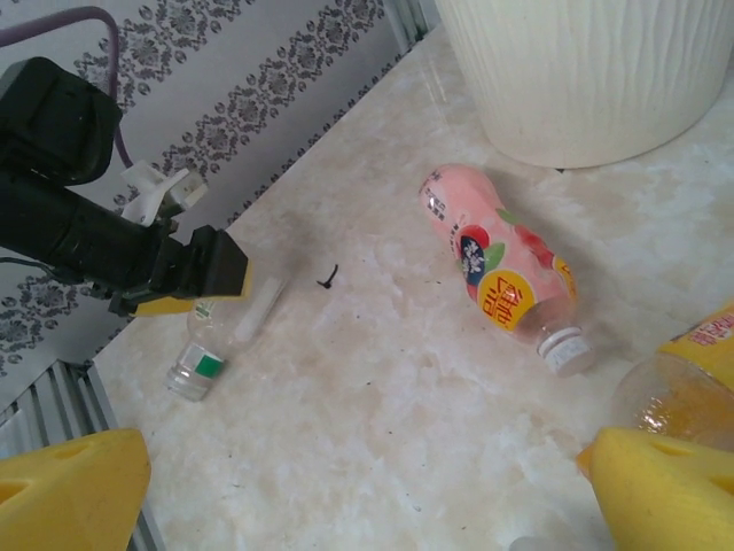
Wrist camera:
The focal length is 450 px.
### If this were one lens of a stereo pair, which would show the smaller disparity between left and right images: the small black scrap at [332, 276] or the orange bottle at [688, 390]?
the small black scrap

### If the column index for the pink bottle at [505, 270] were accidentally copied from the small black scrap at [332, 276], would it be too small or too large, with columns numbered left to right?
too small

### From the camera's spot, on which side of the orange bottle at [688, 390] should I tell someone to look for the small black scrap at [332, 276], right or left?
left

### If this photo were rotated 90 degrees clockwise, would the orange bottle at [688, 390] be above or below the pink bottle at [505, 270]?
below

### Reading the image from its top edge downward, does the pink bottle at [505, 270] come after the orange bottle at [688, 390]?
no

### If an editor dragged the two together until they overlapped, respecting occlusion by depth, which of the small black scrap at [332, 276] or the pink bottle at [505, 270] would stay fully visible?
the pink bottle

